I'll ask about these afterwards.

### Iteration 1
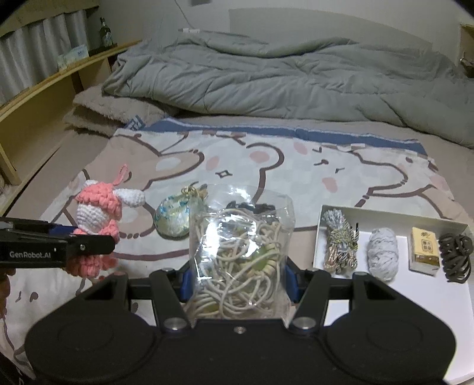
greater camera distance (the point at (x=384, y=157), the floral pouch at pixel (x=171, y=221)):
point at (x=384, y=157)
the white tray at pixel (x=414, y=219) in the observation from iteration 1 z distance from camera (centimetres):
28.7
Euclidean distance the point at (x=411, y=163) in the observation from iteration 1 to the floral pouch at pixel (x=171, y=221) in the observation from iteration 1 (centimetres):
56.3

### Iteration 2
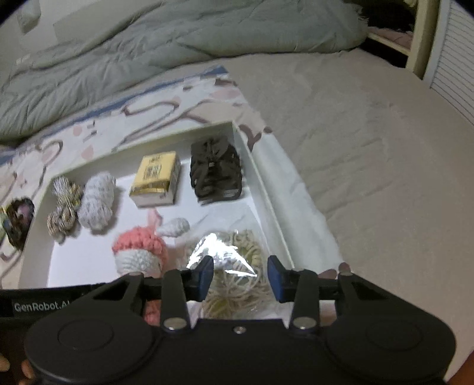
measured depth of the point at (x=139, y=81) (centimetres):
56.9
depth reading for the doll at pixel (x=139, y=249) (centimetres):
17.7
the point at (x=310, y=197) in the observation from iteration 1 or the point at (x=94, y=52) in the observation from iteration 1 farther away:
point at (x=94, y=52) in the observation from iteration 1
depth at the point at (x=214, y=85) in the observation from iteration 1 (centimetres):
66.7

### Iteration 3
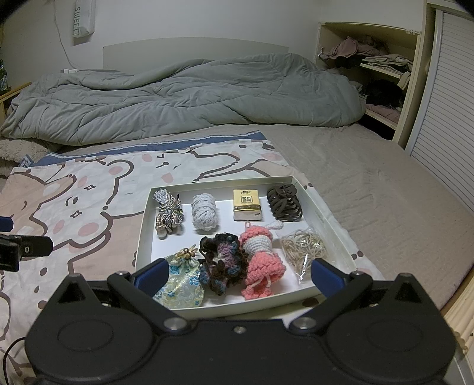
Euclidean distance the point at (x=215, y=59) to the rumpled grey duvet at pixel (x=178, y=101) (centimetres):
53.2
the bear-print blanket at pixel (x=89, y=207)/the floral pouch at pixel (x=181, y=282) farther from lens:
bear-print blanket
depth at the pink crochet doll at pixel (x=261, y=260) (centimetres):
29.6
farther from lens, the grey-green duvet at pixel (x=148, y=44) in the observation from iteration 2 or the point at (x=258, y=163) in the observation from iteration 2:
grey-green duvet at pixel (x=148, y=44) in the observation from iteration 2
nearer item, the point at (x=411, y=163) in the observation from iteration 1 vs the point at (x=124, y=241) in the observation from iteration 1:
point at (x=124, y=241) in the observation from iteration 1
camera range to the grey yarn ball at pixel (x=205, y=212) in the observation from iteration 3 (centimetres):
39.4
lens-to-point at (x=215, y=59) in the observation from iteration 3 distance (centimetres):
109.4
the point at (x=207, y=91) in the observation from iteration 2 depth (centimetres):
42.6
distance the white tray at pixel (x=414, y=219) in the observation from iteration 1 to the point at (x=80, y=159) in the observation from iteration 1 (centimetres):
92.7
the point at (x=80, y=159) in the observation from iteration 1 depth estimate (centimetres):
60.5
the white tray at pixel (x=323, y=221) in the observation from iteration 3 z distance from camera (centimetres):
38.6
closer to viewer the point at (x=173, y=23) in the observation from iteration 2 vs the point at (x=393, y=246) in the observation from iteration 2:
point at (x=393, y=246) in the observation from iteration 2
